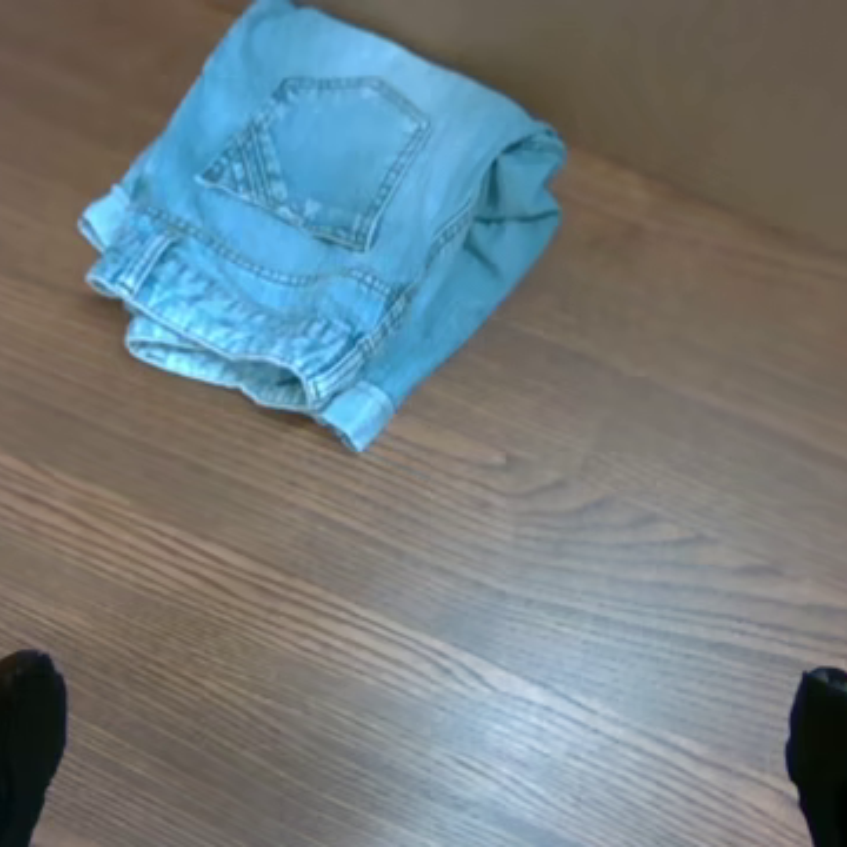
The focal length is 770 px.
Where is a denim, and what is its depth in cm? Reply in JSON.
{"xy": [323, 227], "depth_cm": 48.3}
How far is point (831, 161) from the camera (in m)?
0.495
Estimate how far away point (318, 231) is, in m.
0.483
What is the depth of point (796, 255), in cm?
56.5
